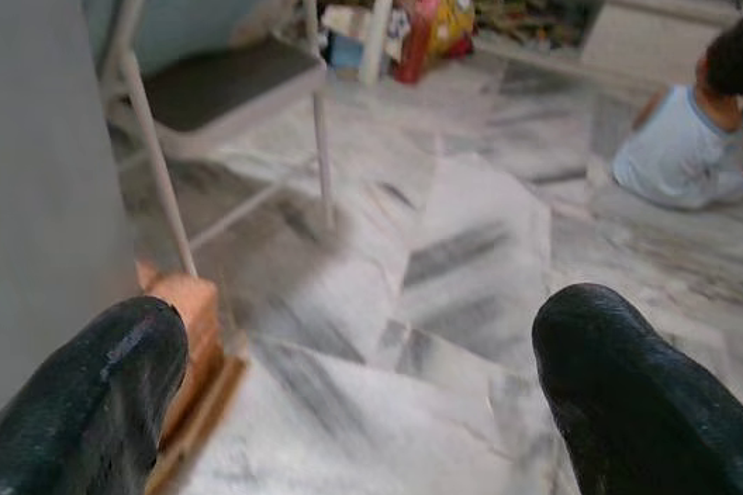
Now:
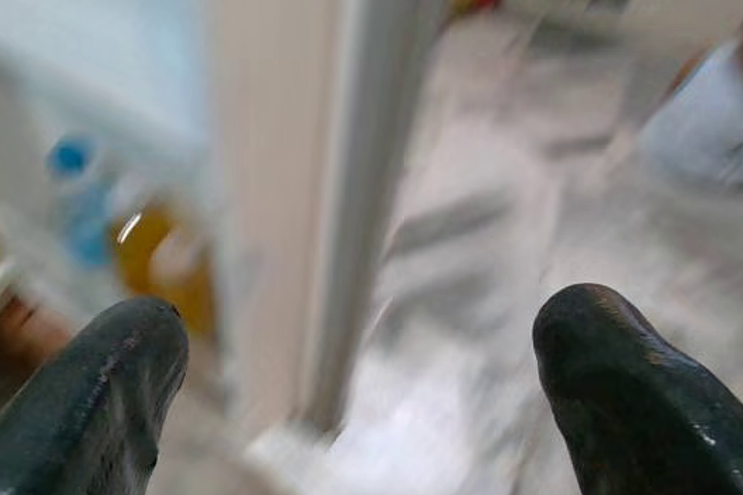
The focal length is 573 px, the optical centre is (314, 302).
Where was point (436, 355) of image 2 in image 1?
[463, 371]
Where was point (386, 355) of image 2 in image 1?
[417, 374]
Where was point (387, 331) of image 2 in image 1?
[414, 353]
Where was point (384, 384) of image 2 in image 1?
[419, 401]
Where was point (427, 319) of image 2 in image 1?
[449, 339]
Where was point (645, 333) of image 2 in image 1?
on the gripper
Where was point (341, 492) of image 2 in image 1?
out of view
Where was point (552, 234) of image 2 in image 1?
[549, 256]
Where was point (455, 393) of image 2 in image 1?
[485, 406]
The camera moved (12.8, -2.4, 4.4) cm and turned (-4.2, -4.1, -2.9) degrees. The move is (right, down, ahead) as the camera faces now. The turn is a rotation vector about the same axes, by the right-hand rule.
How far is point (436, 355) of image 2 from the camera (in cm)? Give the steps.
In image 1: (463, 371)
Lens distortion: small
Without the rotation = (463, 371) rotated by (4.2, 4.1, 2.9) degrees = (504, 338)
Parallax in x = 504 - 436 = 68 px
Pixels from centre = 504 - 314 = 190 px
Depth = (focal length × move right - pixels from centre × move ahead) / parallax = (573 × 12.8 - 190 × 4.4) / 68 = (7334.4 - 836) / 68 = 6498.4 / 68 = 95.6 cm
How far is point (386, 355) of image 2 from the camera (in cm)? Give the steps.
In image 1: (417, 374)
Lens distortion: small
Without the rotation = (417, 374) rotated by (4.2, 4.1, 2.9) degrees = (456, 339)
Parallax in x = 456 - 386 = 70 px
Pixels from centre = 456 - 314 = 142 px
Depth = (focal length × move right - pixels from centre × move ahead) / parallax = (573 × 12.8 - 142 × 4.4) / 70 = (7334.4 - 624.8) / 70 = 6709.6 / 70 = 95.9 cm
